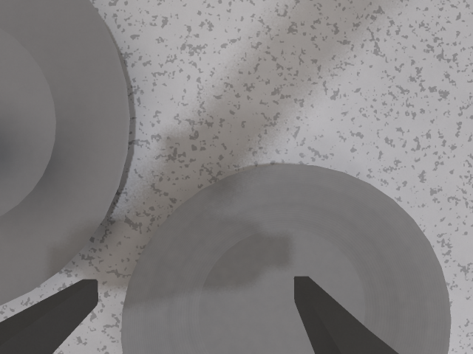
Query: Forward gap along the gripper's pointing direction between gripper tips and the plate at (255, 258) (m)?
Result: 0.048 m
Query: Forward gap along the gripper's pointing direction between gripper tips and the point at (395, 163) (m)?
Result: 0.056 m
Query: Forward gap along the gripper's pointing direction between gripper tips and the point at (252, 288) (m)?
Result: 0.048 m
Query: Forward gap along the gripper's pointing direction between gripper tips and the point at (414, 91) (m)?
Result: 0.057 m
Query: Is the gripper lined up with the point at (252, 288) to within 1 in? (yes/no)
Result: No
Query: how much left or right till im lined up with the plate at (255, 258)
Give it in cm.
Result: Right 3.2 cm
